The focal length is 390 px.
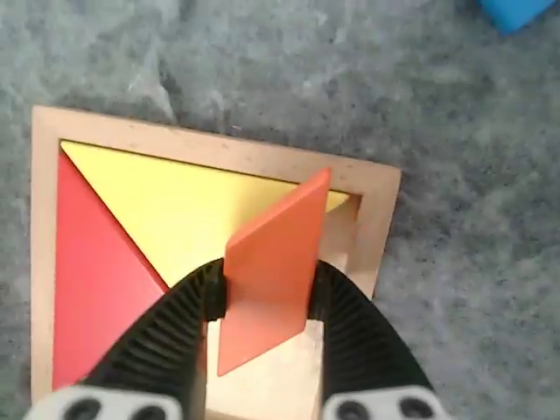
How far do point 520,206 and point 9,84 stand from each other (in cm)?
17.8

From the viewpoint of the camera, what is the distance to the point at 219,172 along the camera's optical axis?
0.128m

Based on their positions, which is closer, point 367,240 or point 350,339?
point 350,339

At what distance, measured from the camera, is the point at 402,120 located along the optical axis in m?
0.123

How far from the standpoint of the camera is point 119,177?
5.26 inches

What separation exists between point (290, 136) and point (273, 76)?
0.063 ft

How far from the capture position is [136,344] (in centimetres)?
8.8

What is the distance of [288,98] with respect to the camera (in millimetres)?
127

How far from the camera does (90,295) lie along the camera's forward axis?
146mm

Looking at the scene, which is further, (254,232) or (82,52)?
(82,52)

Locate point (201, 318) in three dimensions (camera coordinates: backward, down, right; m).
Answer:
(-0.099, 0.027, -0.022)

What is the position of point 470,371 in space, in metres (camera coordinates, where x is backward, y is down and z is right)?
(-0.141, 0.057, 0.065)

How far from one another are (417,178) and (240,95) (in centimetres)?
6.3

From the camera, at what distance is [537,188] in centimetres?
12.3

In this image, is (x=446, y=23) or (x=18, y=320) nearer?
(x=446, y=23)

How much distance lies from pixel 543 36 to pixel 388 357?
10.1 cm

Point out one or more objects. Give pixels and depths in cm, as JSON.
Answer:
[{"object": "yellow triangle", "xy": [185, 206], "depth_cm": 13.3}, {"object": "tray", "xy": [372, 220], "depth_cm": 12.4}, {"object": "orange parallelogram", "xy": [272, 267], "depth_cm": 11.1}]

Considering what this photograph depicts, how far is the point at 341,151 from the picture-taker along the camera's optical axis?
128 millimetres
